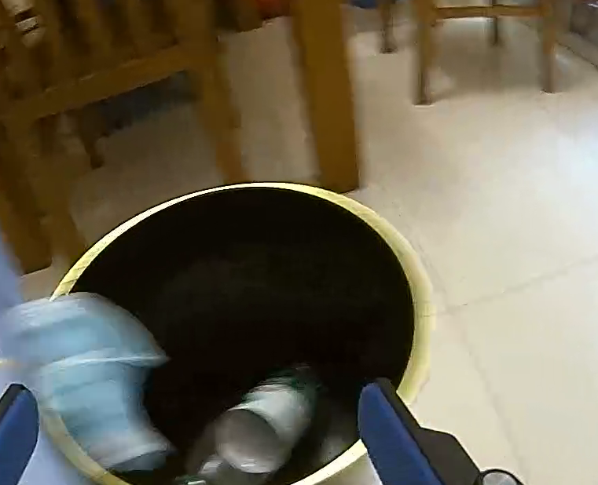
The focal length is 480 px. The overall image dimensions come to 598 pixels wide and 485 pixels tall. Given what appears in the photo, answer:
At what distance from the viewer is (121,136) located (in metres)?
1.371

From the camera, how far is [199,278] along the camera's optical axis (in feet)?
1.330

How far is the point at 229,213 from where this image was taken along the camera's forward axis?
14.78 inches

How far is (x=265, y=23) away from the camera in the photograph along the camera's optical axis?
192.7 cm

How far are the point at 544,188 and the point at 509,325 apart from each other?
0.391 metres

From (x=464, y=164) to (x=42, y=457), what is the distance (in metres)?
1.051

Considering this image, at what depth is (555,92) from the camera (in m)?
1.265

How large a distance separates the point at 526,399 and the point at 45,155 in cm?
94.3

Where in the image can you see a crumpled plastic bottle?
[89,373]

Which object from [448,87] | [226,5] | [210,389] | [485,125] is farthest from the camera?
[226,5]

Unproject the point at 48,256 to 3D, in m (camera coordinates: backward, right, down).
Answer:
(-1.001, -0.570, 0.029)

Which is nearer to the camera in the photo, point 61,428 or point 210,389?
point 61,428

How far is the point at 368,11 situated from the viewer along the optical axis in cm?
183.2

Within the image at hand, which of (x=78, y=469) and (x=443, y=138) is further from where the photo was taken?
(x=443, y=138)

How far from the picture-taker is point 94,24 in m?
0.646

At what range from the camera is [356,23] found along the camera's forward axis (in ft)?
5.706

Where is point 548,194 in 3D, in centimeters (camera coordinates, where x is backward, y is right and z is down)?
(-97.0, 56.3, -10.8)

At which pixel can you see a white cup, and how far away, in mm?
[262,428], 387 mm

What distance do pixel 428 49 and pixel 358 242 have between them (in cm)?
101.8
